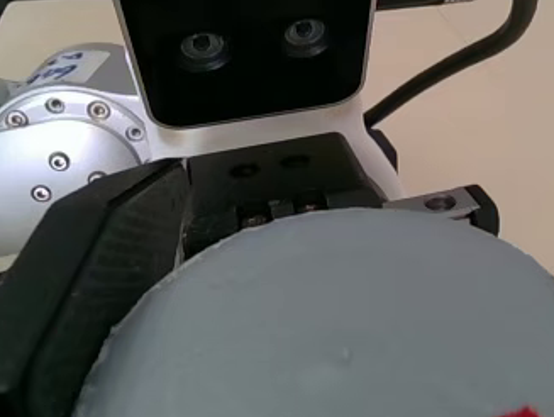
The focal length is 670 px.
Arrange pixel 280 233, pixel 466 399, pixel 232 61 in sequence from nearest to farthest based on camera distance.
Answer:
pixel 466 399, pixel 280 233, pixel 232 61

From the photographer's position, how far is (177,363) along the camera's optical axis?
0.065 meters

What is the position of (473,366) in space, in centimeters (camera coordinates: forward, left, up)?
(6.2, -1.8, -1.4)

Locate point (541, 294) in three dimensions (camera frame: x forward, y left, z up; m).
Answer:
(0.070, -0.028, -0.009)

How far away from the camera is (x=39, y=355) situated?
6.2 centimetres

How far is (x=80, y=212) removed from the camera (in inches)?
3.05

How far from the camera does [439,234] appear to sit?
76 mm

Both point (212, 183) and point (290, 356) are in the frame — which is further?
point (212, 183)

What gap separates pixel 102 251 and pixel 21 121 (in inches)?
5.47

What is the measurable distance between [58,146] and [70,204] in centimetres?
12.2

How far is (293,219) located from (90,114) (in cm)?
13.0

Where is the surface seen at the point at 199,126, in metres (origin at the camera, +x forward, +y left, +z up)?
(0.138, 0.016, 0.017)

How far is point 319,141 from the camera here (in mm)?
145

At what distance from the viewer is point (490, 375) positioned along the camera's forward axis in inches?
2.42

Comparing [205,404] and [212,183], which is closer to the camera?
[205,404]

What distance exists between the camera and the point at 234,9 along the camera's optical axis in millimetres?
111

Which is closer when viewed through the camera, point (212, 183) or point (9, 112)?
point (212, 183)

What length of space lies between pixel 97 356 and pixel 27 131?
137 millimetres

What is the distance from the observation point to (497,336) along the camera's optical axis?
2.54 inches

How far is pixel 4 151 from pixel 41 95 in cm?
1.8

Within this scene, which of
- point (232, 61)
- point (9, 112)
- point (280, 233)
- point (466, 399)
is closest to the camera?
point (466, 399)

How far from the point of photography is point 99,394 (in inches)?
2.62

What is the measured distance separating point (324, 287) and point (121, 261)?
22 mm
